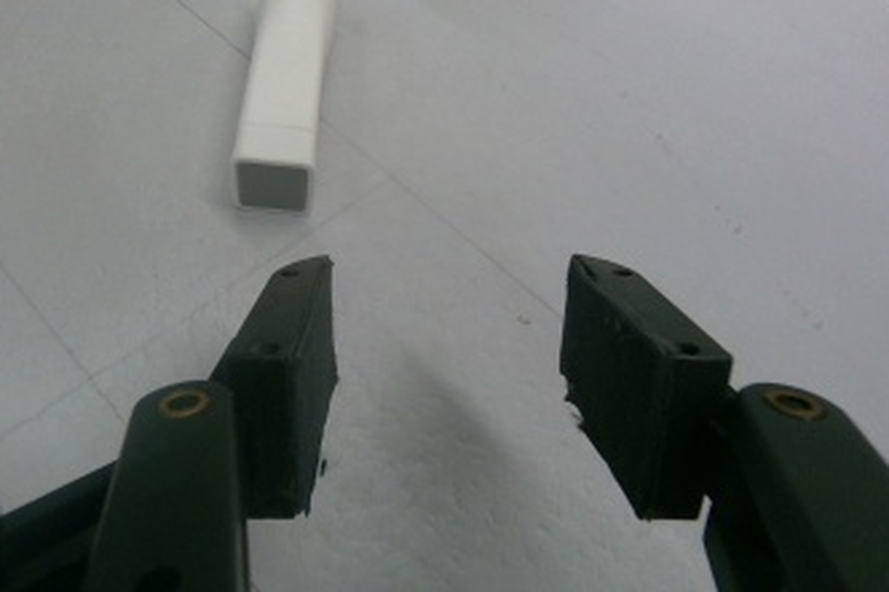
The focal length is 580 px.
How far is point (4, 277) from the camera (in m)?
0.132
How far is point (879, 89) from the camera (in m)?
0.239
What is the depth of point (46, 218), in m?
0.142
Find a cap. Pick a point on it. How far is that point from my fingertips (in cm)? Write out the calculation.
Where the fingertips would meet: pixel (443, 303), depth ≈ 11.2 cm
Cap: pixel (290, 70), depth ≈ 15.5 cm
Ahead = object depth − fingertip depth = 15.5 − 11.2 = 4.3 cm
Right of the fingertips ≈ -3.7 cm
Down from the fingertips ≈ -5.9 cm
Distance = √(ahead² + right² + down²) = √(4.3² + (-3.7)² + (-5.9)²) = 8.2 cm
